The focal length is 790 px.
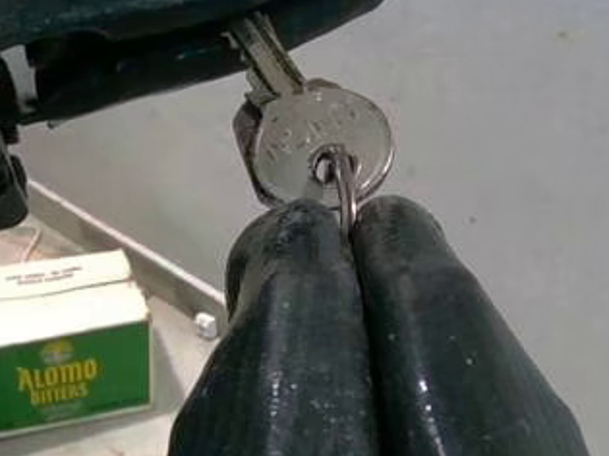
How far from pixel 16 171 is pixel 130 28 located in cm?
2.8

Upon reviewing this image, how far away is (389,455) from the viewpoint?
2.46 inches

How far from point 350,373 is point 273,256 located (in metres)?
0.023

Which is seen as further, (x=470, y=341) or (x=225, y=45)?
(x=225, y=45)

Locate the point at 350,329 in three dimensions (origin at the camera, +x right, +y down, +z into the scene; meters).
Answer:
(0.004, 0.009, 0.069)

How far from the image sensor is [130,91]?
12.6 cm

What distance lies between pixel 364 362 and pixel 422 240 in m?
0.026

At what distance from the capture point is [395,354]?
68mm

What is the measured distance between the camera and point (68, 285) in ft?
3.720

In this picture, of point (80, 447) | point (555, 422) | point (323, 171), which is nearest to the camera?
point (555, 422)

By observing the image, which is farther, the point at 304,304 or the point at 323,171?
the point at 323,171

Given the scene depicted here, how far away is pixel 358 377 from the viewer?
0.212 feet

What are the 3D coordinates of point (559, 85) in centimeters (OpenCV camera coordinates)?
(25.6, -14.3, 77.6)

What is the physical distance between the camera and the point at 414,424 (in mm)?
62

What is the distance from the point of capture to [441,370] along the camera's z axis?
0.065m

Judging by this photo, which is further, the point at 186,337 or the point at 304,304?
the point at 186,337

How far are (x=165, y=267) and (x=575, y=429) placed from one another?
129.0 centimetres

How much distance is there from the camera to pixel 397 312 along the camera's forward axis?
0.236 feet

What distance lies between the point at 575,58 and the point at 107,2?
71.7 centimetres

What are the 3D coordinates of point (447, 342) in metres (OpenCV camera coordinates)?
(0.012, 0.010, 0.067)

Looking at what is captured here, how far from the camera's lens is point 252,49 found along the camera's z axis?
0.396ft

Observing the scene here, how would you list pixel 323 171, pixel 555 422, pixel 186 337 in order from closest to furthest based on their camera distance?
1. pixel 555 422
2. pixel 323 171
3. pixel 186 337

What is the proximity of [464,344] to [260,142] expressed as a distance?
58 millimetres
